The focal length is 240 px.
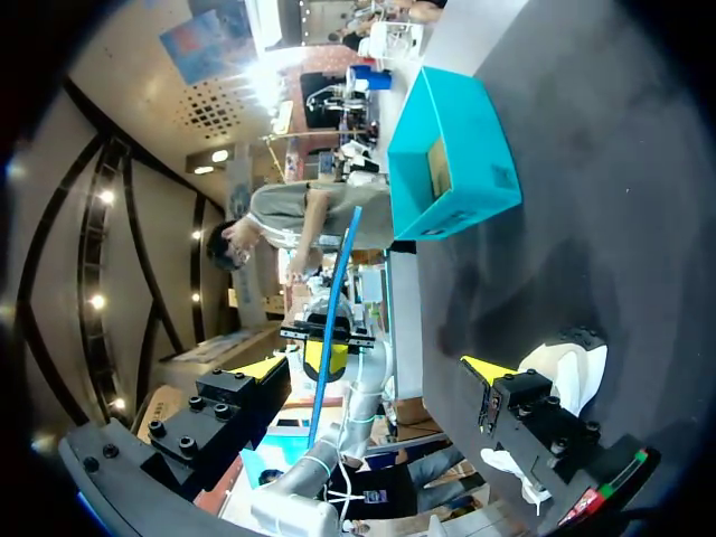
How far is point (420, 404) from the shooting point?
5.823ft

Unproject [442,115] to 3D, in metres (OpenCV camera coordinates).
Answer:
(0.111, -0.261, 0.310)

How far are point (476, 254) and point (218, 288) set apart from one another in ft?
24.812

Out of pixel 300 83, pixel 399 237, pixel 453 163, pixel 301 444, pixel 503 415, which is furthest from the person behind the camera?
pixel 300 83

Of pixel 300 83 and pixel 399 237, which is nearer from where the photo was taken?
pixel 399 237

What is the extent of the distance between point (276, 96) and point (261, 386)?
6669mm

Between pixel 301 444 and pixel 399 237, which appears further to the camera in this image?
pixel 301 444

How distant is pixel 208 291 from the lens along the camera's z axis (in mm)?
5625

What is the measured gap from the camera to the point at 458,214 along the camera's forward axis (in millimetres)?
411

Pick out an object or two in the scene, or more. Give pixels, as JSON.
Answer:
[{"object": "shoe", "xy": [571, 365]}]

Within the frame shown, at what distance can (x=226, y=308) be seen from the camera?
6435 mm

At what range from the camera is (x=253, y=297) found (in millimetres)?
6446

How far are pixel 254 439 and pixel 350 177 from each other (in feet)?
8.711

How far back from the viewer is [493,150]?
0.322m

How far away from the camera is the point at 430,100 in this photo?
16.74 inches

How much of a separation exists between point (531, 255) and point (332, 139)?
661.6 centimetres

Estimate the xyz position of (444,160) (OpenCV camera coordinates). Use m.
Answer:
(0.193, -0.316, 0.574)

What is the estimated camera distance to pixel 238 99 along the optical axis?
3.903 metres
